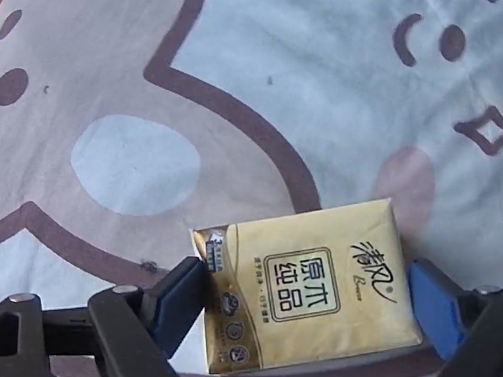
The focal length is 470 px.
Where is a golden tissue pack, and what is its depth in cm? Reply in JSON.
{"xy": [314, 286], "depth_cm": 13.7}
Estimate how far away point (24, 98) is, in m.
0.214
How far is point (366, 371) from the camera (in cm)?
16.5
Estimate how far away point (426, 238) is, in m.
0.188
